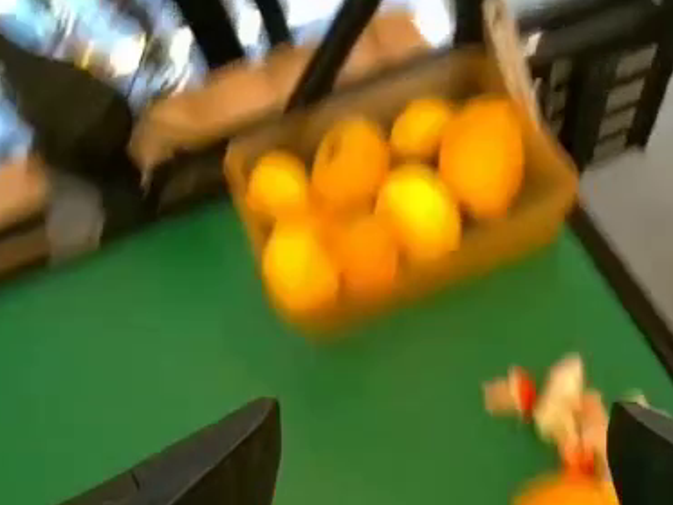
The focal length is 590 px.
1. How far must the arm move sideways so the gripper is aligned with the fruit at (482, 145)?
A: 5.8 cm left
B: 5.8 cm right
B
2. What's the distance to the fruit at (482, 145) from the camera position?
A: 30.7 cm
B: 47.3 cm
B
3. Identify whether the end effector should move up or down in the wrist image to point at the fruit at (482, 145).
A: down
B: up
B
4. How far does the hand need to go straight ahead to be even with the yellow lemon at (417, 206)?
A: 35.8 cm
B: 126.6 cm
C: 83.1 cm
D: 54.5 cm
A
